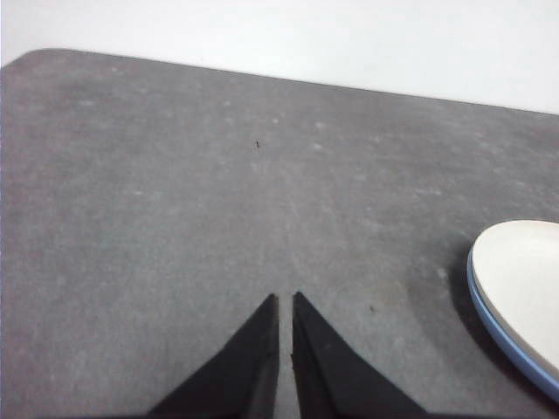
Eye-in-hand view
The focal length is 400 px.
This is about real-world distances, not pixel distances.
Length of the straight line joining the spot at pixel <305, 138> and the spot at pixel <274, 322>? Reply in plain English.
It's about 43.1 centimetres.

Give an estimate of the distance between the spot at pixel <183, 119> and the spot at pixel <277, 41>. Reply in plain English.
I'd say 26.7 centimetres.

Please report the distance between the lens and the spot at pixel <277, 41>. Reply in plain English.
The depth is 67.5 centimetres.

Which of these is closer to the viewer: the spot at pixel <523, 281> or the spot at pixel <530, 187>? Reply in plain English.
Should be the spot at pixel <523, 281>.

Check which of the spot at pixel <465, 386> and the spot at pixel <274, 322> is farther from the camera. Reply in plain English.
That would be the spot at pixel <465, 386>.

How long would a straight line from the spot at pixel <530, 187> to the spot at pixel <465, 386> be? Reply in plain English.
The distance is about 35.5 centimetres.

